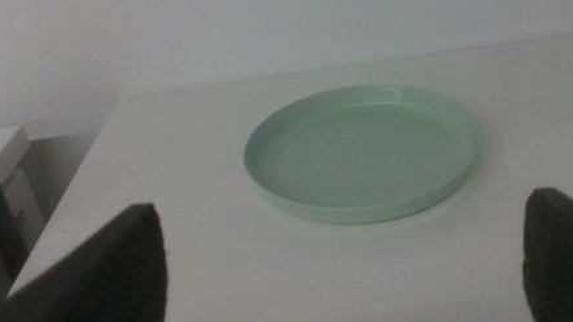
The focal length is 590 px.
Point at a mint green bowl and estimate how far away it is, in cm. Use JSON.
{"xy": [359, 156], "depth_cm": 46.2}
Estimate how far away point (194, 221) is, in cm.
41.6
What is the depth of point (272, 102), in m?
0.581
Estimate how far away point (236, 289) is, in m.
0.348
